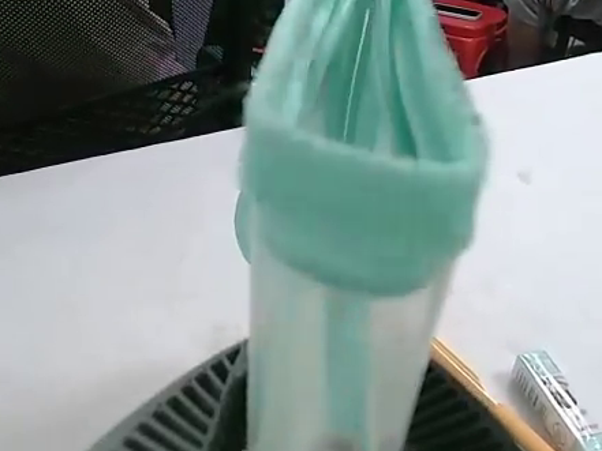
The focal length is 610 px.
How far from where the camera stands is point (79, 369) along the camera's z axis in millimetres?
304

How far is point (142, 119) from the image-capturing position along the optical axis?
2.489 feet

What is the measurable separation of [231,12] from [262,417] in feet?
2.357

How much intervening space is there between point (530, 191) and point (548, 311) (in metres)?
0.133

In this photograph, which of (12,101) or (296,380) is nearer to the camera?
(296,380)

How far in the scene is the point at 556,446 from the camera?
27.3cm

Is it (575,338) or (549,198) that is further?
(549,198)

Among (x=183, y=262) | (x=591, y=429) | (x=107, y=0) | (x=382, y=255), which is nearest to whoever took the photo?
(x=382, y=255)

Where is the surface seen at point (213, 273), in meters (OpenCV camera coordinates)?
(-0.052, 0.028, 0.366)

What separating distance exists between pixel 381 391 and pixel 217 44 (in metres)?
0.746

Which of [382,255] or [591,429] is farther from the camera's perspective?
[591,429]

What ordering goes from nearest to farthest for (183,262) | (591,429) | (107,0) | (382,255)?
(382,255), (591,429), (183,262), (107,0)

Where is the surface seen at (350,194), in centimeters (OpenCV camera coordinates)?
(0.7, -0.4, 8.5)

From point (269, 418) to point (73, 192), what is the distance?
355mm

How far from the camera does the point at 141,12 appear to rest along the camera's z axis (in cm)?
72.8

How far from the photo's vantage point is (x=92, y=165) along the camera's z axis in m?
0.454

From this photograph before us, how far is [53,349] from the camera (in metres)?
0.315

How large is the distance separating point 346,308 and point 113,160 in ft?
1.319

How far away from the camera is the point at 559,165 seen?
0.489m

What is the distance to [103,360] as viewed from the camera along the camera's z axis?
12.17 inches

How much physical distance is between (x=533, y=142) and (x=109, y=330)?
37.5 centimetres

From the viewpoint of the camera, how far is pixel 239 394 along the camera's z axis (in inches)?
4.65

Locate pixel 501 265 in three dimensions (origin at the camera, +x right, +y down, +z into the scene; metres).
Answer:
(0.125, 0.025, 0.384)
